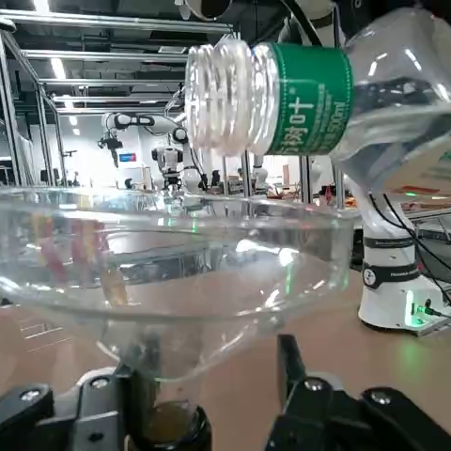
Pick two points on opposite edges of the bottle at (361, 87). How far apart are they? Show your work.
Physical span ≈ 9.4 cm
Edge pixels: (361, 32), (361, 186)
Span in pixels = 186 - 32 = 154 px
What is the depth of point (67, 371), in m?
0.756
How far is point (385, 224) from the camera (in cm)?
80.2
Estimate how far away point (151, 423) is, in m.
0.126
